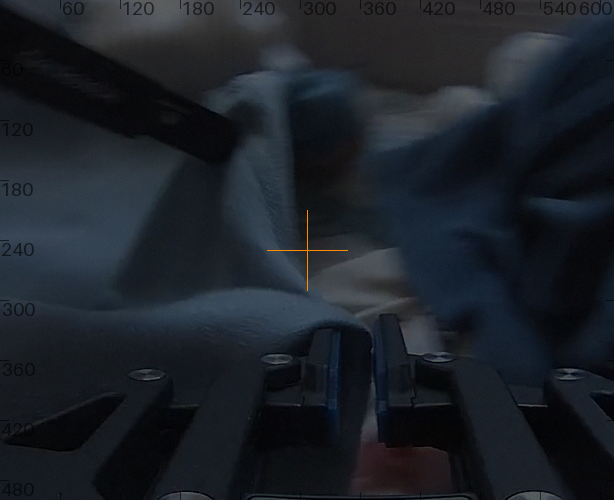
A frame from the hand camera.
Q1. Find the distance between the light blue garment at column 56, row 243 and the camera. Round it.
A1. It's 25 centimeters away.

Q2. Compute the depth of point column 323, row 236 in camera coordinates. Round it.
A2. Depth: 28 centimeters.

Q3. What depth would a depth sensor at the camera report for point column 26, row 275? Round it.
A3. I'd say 24 centimeters.

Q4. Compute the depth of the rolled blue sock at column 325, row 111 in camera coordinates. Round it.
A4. About 27 centimeters from the camera.

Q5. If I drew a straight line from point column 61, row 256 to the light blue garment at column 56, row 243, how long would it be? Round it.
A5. About 1 centimeter, straight-line.

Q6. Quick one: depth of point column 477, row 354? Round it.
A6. About 22 centimeters.

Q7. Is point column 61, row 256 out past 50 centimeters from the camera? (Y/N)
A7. N

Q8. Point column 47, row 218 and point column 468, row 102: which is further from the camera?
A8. Point column 468, row 102 is farther.

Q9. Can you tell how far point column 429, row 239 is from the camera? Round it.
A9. Somewhere near 26 centimeters.

